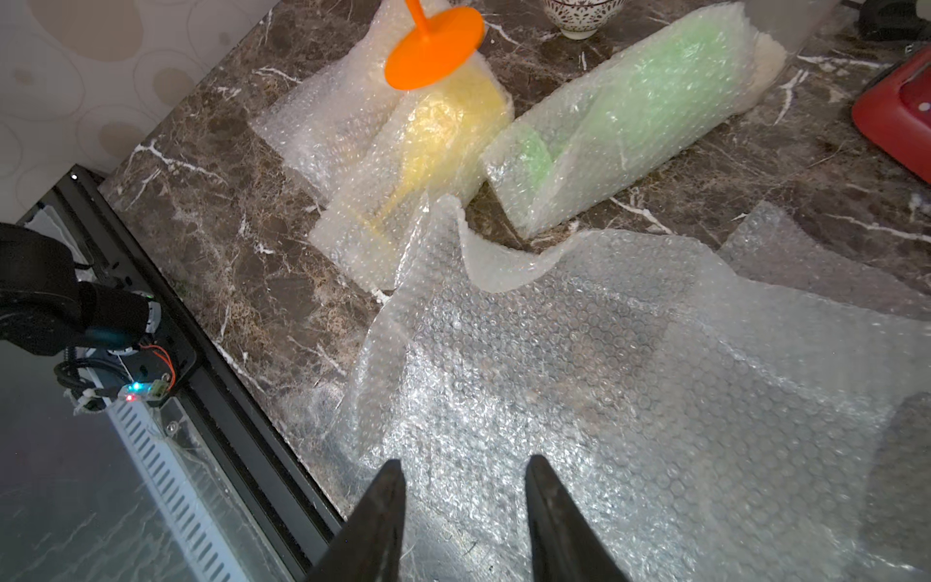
With the camera unmoved, the horizontal direction the bubble wrap tube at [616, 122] must move in to be centred is left.
The answer for where the white lattice bowl at [573, 23] is vertically in the image relative to the bubble wrap tube is up.
